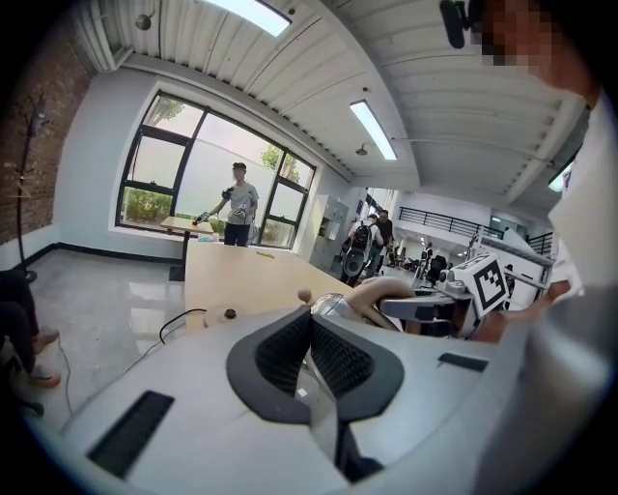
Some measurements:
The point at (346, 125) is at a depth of one hundred ninety-eight centimetres.
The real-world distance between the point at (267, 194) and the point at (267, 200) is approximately twelve centimetres.
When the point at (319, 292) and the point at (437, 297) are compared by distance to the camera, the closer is the point at (437, 297).
